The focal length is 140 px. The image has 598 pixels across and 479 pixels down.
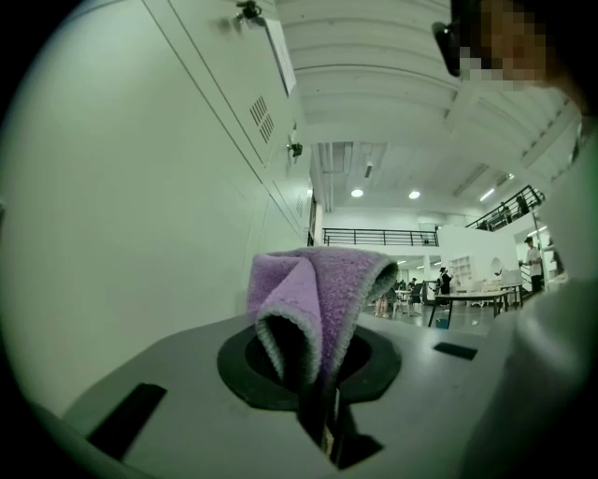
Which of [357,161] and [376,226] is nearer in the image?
[357,161]

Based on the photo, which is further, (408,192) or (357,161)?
(408,192)

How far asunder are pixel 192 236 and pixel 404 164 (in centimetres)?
528.8

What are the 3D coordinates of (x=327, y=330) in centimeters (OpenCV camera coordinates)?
(1.3, 4.7, 6.4)

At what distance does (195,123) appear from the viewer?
8.3cm

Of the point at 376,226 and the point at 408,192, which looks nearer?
the point at 408,192

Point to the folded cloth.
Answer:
(319, 300)

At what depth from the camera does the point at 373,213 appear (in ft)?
18.261

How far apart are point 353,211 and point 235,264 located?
6.222 meters

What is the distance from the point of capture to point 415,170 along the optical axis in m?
3.594

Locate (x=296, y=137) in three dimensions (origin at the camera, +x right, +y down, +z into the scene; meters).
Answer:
(-0.016, -0.316, 0.382)

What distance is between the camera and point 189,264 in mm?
96

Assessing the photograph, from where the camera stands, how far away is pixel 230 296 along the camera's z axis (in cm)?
14.5

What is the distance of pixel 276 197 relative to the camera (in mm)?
267

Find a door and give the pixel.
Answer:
(121, 206)

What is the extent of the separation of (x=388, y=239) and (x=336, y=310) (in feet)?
20.634

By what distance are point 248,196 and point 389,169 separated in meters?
5.175

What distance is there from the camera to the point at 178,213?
86mm

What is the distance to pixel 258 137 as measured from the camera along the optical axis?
0.603ft
